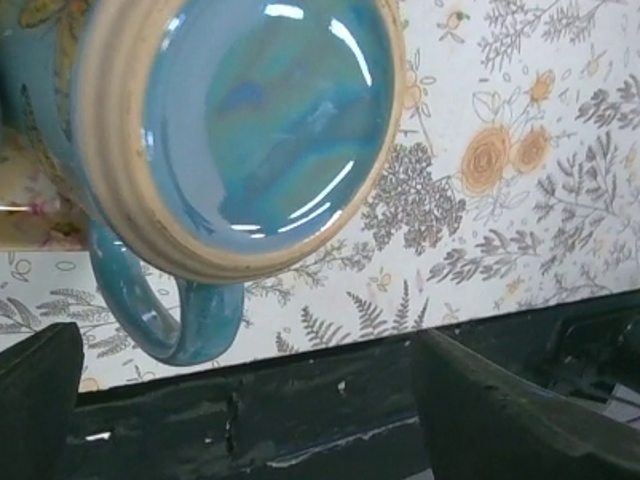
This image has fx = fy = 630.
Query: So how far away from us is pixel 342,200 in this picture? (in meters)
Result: 0.153 meters
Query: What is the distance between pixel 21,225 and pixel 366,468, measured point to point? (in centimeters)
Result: 29.5 centimeters
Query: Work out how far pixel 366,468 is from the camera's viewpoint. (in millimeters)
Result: 421 millimeters
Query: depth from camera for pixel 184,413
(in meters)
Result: 0.308 meters
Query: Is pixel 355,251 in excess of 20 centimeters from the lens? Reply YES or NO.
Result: YES
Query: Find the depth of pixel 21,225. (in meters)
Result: 0.215 meters
